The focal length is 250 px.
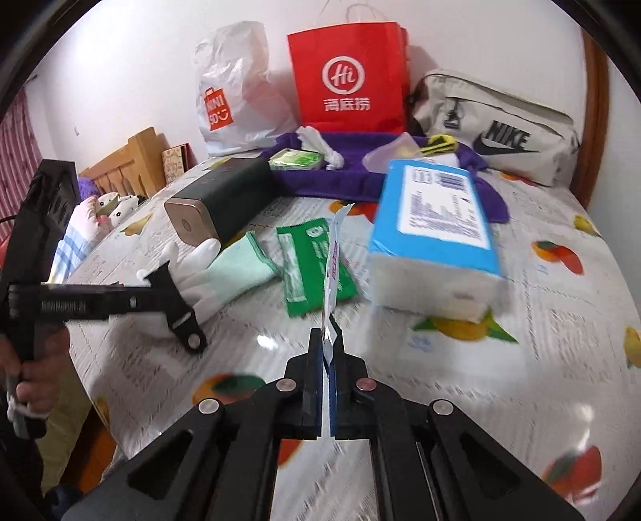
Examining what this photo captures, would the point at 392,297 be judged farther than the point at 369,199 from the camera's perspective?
No

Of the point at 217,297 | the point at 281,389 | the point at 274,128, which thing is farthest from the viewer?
the point at 274,128

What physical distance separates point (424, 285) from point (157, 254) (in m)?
0.31

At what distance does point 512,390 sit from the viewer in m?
0.12

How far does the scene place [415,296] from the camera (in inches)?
6.32

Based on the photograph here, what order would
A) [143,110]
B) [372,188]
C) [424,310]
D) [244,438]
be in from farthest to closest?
[143,110], [372,188], [424,310], [244,438]

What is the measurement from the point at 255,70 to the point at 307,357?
1.821 feet

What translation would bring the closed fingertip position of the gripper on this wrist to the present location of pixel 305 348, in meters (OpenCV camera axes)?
(-0.015, 0.016, 0.036)

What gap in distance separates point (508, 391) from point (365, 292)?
0.14m

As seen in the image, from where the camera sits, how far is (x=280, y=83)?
507 mm

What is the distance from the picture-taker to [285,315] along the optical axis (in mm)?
186

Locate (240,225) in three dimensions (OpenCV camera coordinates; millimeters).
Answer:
(-100, -55, 276)

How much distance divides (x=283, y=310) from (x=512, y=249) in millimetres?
242

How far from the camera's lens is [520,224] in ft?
0.79

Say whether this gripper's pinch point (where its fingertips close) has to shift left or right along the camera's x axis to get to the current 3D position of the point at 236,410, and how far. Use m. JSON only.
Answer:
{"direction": "left", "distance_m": 0.031}

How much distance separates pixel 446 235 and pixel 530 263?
0.14 meters

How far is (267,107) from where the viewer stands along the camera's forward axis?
1.432 ft

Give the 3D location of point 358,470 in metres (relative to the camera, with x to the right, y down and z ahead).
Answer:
(0.018, 0.111, 0.105)

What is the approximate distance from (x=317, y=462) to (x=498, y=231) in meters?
0.28

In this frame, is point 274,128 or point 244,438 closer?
point 244,438

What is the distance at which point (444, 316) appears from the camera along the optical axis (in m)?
0.17

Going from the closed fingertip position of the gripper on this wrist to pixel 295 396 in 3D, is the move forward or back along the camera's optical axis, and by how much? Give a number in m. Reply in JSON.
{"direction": "back", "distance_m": 0.055}

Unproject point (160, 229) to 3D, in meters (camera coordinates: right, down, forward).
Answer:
(-0.255, -0.066, 0.314)

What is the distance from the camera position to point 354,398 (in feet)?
0.25

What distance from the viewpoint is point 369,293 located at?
193mm

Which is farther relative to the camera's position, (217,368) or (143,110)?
(143,110)

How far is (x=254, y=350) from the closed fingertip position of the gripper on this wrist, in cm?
6.8
